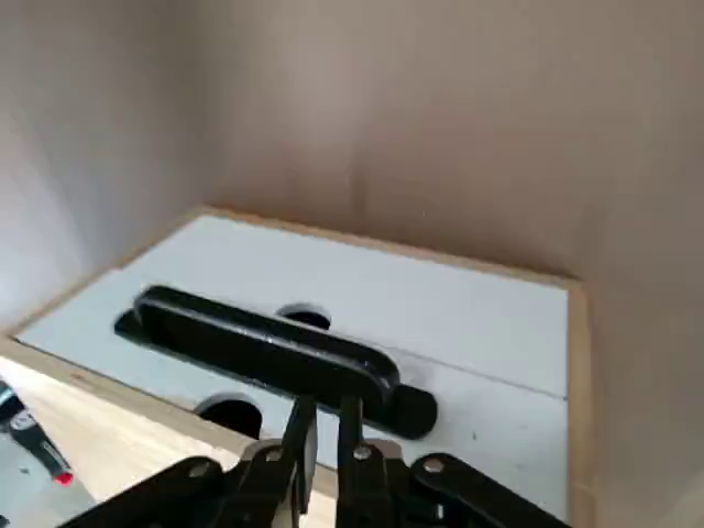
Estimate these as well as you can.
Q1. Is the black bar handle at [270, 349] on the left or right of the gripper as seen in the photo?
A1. left

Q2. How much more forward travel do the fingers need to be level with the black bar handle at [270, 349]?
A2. 0.063 m

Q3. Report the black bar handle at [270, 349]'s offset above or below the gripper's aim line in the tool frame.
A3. 0.005 m up

